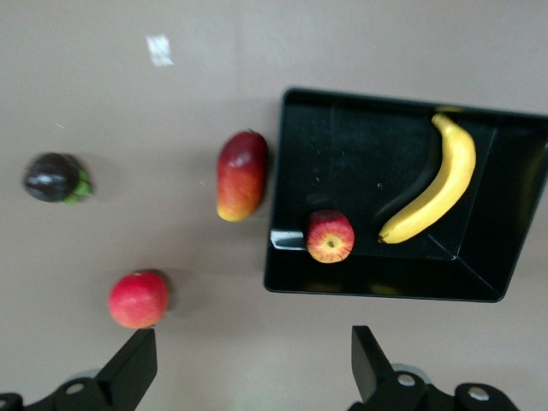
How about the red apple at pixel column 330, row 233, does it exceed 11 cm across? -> nope
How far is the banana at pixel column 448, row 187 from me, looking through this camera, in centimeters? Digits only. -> 44.4
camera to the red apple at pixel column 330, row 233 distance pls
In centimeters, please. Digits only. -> 43.1
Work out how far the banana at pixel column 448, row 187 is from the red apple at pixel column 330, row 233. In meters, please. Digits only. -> 0.172
